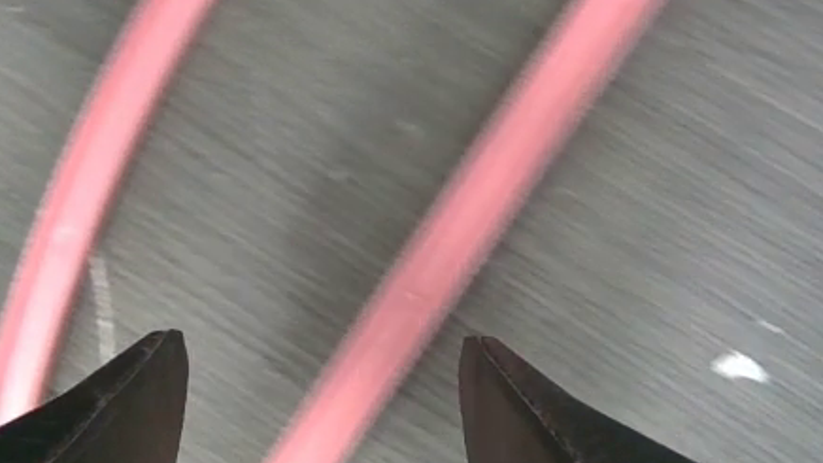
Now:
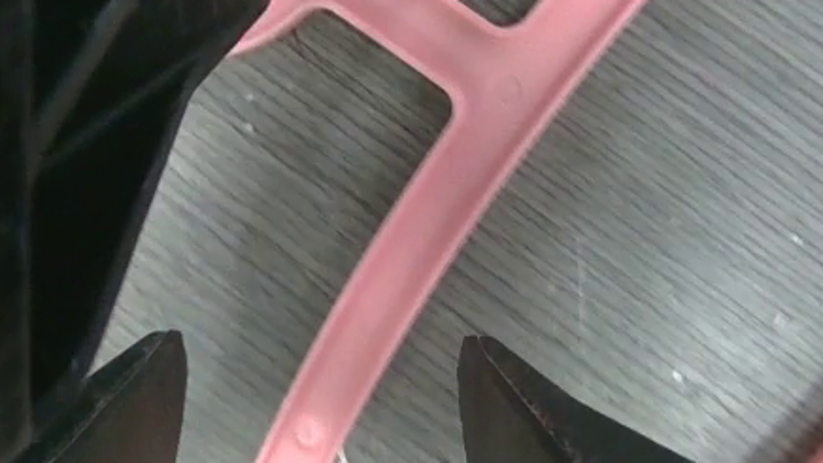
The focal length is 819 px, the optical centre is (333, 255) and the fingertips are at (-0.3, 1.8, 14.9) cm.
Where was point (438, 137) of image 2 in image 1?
[143, 0]
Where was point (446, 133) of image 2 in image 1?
out of view
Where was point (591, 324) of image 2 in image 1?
[272, 141]
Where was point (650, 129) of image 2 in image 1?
out of view
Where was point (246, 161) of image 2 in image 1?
[15, 36]
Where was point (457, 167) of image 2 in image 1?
[160, 22]
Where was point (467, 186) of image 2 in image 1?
[168, 36]
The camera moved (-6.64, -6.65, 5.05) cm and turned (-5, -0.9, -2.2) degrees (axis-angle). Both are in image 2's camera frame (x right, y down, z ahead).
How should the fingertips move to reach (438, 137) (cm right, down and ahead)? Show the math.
Match in image 1: (143, 0)
Lens distortion: small
With the camera's turn undone = (143, 0) rotated by (5, 0.9, 2.2) degrees = (162, -87)
Parallax in x = 162 - 438 = -276 px
Pixels from centre = 162 - 333 = -171 px
Depth = (focal length * move right - pixels from centre * move ahead) / parallax = (819 * (-6.64) - (-171) * 5.05) / (-276) = (-5438.16 - (-863.55)) / (-276) = -4574.61 / (-276) = 16.6 cm
Right of the camera = (x - centre x) * depth / focal length = (438 - 333) * 16.6 / 819 = 2.1 cm
Down from the camera = (y - centre y) * depth / focal length = (137 - 255) * 16.6 / 819 = -2.4 cm
Offset = (right, down, depth) - fingertips = (2.1, -2.4, 16.6) - (-0.3, 1.8, 14.9) = (2.4, -4.2, 1.7) cm
Between the fingers? no
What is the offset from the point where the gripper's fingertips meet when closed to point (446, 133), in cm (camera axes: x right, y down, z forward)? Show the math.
Match in image 1: out of view, so can't triangulate
Depth by eye ~ 16.7 cm
Right of the camera = (x - centre x) * depth / focal length = (446 - 333) * 16.7 / 819 = 2.3 cm
Down from the camera = (y - centre y) * depth / focal length = (133 - 255) * 16.7 / 819 = -2.5 cm
Offset = (right, down, depth) - fingertips = (2.3, -2.5, 16.7) - (-0.3, 1.8, 14.9) = (2.6, -4.3, 1.8) cm
Between the fingers? no
